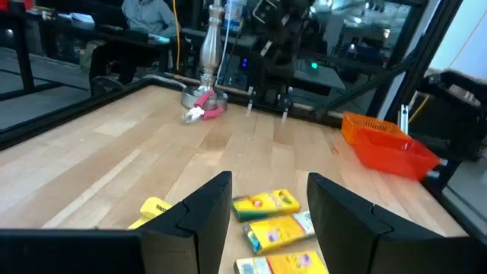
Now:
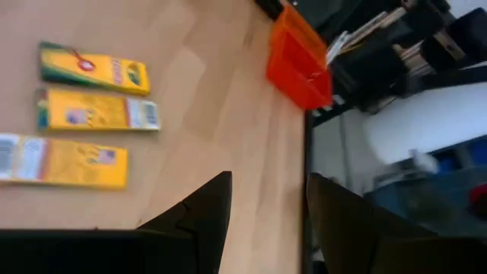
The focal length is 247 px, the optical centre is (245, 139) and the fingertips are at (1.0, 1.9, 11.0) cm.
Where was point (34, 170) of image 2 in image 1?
out of view
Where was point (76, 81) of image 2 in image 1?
[257, 215]
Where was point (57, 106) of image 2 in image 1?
[259, 232]
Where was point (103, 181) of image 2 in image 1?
out of view
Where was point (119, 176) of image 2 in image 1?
[321, 271]
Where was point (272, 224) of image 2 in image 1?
out of view
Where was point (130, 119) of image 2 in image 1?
[303, 226]
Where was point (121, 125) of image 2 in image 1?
[300, 233]
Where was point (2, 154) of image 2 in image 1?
[249, 273]
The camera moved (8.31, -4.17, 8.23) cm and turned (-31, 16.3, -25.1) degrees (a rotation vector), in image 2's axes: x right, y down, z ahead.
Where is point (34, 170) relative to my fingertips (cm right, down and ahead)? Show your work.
In image 1: out of view, so can't triangulate
Depth ≈ 18.7 cm
Right of the camera ≈ -16.2 cm
Down from the camera ≈ 2.3 cm
From the fingertips = (right, down, depth) − fingertips = (-16.2, 2.3, 18.7) − (1.0, 1.9, 11.0) = (-17.2, 0.4, 7.7) cm
Between the fingers? no
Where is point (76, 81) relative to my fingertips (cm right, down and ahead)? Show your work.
In image 1: (257, 215)
Lens distortion: small
Without the rotation = (257, 215) rotated by (31, -16.3, 25.1) degrees = (182, 63)
Disparity in x = 182 − 76 = 106 px
Pixels from centre = 182 − 245 = -63 px
Depth = (focal length × move right − pixels from centre × move ahead) / disparity = (247 × 8.31 − (-63) × 8.23) / 106 = (2052.57 − (-518.49)) / 106 = 2571.06 / 106 = 24.3 cm
Right of the camera ≈ -16.9 cm
Down from the camera ≈ -5.8 cm
From the fingertips = (right, down, depth) − fingertips = (-16.9, -5.8, 24.3) − (1.0, 1.9, 11.0) = (-17.9, -7.7, 13.3) cm
Between the fingers? no
